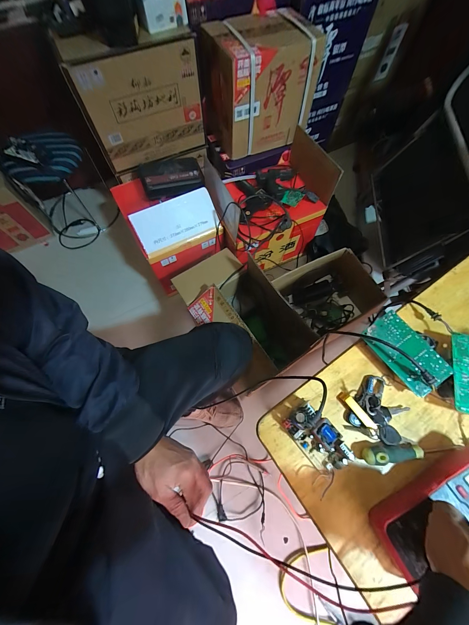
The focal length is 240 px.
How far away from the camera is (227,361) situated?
47.4cm

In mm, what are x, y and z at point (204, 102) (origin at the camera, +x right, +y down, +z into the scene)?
(-106, -731, 840)

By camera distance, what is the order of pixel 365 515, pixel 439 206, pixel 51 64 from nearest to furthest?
pixel 365 515, pixel 51 64, pixel 439 206

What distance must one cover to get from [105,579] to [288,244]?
3.406ft

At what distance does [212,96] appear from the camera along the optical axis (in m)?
0.804

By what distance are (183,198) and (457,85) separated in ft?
2.907

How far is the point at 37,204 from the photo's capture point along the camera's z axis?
3.360 feet

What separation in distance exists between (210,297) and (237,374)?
27.8cm

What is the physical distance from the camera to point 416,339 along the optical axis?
38.6 cm

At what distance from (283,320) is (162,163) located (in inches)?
27.99

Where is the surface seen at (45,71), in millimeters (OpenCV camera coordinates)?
(-552, -701, 705)

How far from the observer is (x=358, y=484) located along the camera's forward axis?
34.5 centimetres

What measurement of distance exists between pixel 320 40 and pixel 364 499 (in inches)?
43.77

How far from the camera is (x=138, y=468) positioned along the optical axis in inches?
14.24

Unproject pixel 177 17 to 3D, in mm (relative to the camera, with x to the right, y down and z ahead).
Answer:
(-152, -783, 642)

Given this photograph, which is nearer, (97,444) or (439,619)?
(439,619)

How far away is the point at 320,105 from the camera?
3.506 ft

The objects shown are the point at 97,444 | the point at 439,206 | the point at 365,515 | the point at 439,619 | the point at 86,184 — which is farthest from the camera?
the point at 86,184

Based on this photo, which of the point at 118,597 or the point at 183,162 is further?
the point at 183,162

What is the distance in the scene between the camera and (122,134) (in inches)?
30.99

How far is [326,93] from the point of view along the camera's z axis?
1.036 m

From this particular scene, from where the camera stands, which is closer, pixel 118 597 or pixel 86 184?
pixel 118 597

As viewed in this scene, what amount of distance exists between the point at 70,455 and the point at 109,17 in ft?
3.160
